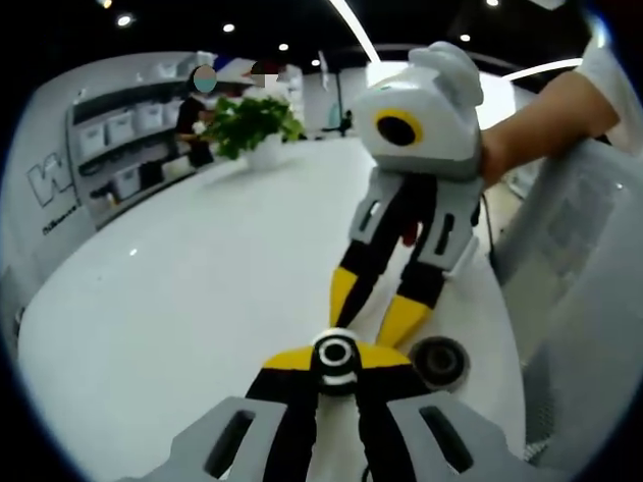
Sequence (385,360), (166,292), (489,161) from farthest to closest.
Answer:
(166,292) > (489,161) > (385,360)

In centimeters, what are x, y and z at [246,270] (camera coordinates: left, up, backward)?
(8.6, -3.3, -23.4)

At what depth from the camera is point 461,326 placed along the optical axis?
137 millimetres

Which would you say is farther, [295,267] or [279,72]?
[279,72]

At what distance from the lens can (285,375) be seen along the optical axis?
74 mm

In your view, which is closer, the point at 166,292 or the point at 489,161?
the point at 489,161

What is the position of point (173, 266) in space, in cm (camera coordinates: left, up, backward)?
(21.1, -3.5, -25.6)

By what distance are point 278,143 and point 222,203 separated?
0.363 m

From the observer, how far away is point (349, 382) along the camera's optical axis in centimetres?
10.2

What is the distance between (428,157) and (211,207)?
18.45 inches

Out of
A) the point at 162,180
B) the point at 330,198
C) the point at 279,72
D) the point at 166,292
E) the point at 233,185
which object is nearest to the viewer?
the point at 166,292

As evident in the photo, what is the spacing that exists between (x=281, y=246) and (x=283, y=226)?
5.4 cm

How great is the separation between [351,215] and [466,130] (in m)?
0.243

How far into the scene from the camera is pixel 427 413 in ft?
0.151

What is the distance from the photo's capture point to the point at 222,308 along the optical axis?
18.6 cm

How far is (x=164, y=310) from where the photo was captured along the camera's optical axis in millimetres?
183

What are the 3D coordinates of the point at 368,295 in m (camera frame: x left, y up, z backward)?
(-0.035, -0.040, -0.154)

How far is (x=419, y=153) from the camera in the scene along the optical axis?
10.9 cm

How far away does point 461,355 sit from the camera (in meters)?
0.100

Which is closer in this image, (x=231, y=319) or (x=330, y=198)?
(x=231, y=319)

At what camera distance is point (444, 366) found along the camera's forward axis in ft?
0.316

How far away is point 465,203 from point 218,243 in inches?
12.14
